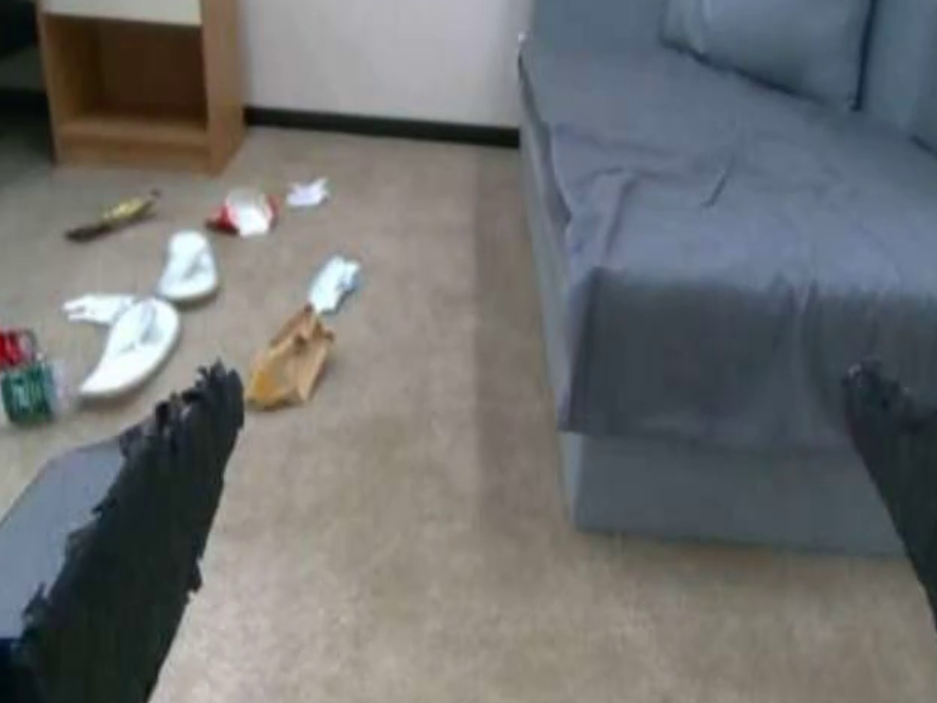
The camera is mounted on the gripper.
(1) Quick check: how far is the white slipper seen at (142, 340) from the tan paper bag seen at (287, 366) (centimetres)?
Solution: 25.9 centimeters.
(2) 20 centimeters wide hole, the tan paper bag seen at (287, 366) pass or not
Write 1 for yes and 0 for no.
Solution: 1
